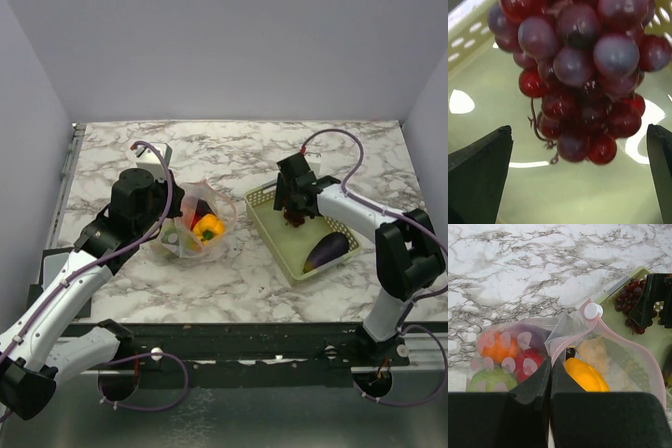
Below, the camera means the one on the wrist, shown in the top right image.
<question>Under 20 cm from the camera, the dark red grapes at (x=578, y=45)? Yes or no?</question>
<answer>Yes</answer>
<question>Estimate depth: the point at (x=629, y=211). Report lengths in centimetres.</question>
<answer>22.2 cm</answer>
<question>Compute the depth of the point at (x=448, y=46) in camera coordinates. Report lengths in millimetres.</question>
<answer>161 mm</answer>
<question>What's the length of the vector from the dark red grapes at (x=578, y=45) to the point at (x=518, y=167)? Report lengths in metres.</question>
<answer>0.138 m</answer>
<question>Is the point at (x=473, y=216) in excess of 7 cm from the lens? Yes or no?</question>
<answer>Yes</answer>
